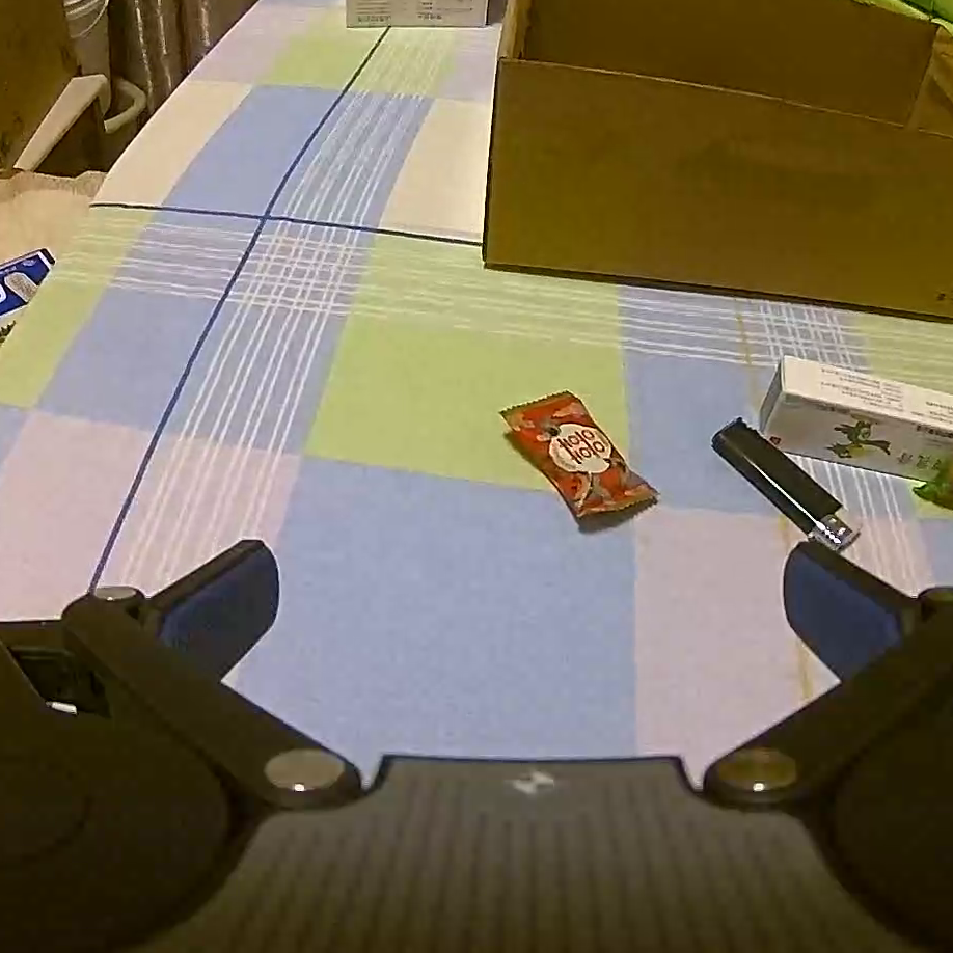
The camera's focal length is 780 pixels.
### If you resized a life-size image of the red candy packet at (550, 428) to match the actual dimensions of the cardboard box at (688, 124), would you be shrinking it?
no

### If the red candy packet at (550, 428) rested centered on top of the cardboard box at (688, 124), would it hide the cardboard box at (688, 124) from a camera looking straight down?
no

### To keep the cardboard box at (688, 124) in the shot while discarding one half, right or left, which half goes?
left

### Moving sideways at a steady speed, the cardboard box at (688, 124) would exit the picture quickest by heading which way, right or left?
right

